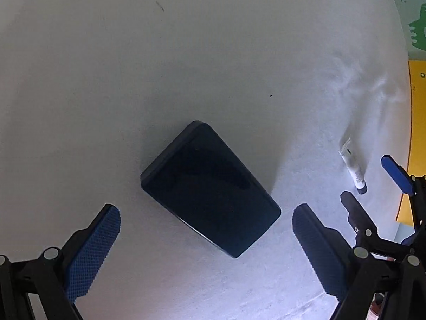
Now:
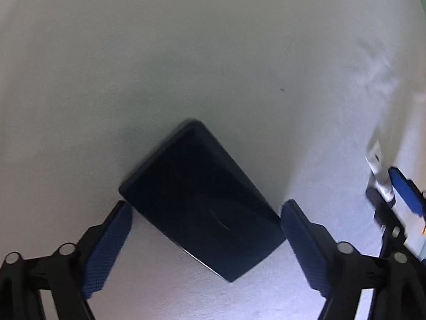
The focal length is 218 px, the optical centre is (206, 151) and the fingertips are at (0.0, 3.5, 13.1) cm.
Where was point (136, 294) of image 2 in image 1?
[146, 278]
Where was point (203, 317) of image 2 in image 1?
[204, 297]
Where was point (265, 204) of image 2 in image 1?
[259, 191]
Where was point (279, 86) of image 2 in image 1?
[267, 92]
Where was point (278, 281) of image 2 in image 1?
[268, 259]
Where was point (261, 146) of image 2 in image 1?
[255, 143]
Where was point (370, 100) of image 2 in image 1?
[343, 103]
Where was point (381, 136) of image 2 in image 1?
[353, 133]
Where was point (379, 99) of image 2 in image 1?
[352, 101]
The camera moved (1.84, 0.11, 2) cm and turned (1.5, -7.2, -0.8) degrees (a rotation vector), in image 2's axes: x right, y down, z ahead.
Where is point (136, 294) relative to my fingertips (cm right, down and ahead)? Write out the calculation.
Match in image 1: (146, 278)
Lens distortion: too large to triangulate
Depth by eye: about 11.8 cm
Right of the camera: about -4.7 cm
Down from the camera: about 9.6 cm
From the fingertips = (right, down, depth) - fingertips = (-4.7, 9.6, 11.8) - (0.0, 3.5, 13.1) = (-4.7, 6.1, -1.3) cm
If I closed now, would that point be between the fingertips? no
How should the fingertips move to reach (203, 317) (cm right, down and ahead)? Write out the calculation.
Match in image 1: (204, 297)
Lens distortion: large, but it has little effect on this depth
With the camera's turn undone = (204, 297) rotated by (-1.5, 7.2, 0.8) degrees = (230, 307)
Parallax in x = 230 - 203 = 27 px
Pixels from centre = 230 - 206 = 24 px
Depth = (focal length * move right - pixels from centre * move ahead) / parallax = (218 * 1.84 - 24 * 2) / 27 = (401.12 - 48) / 27 = 353.12 / 27 = 13.1 cm
Right of the camera: about -0.3 cm
Down from the camera: about 12.7 cm
From the fingertips = (right, down, depth) - fingertips = (-0.3, 12.7, 13.1) - (0.0, 3.5, 13.1) = (-0.3, 9.2, 0.0) cm
If I closed now, would that point be between the fingertips? no
